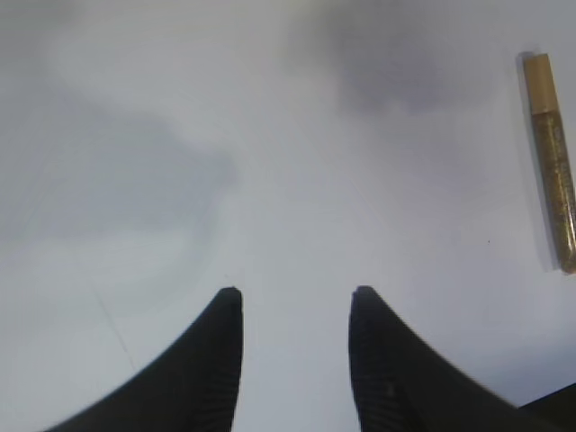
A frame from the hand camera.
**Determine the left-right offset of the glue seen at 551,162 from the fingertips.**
5.8 in right

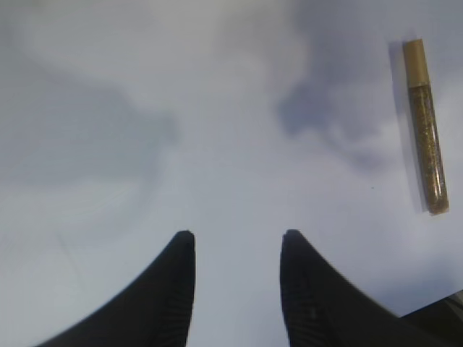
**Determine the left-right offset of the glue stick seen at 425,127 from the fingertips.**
5.4 in right

